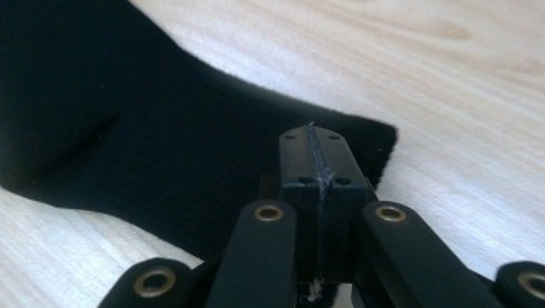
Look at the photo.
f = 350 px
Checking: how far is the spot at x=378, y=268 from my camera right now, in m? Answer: The spot at x=378, y=268 lies at roughly 0.064 metres from the camera.
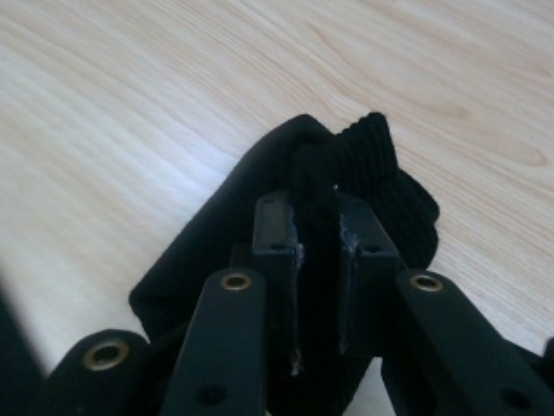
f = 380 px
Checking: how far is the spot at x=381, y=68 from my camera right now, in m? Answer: The spot at x=381, y=68 lies at roughly 0.199 metres from the camera.
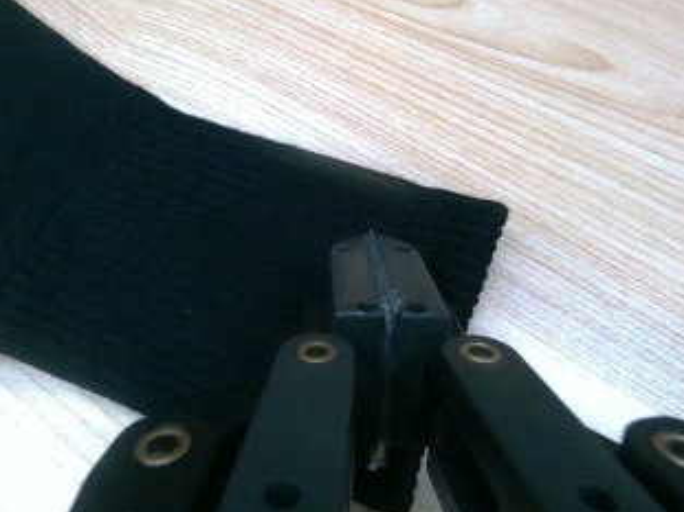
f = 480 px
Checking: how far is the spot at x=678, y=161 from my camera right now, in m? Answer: The spot at x=678, y=161 lies at roughly 0.139 metres from the camera.
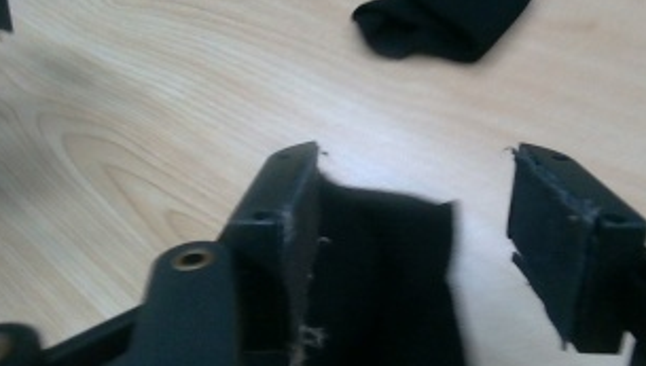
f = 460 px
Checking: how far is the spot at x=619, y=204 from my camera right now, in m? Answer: The spot at x=619, y=204 lies at roughly 0.072 metres from the camera.
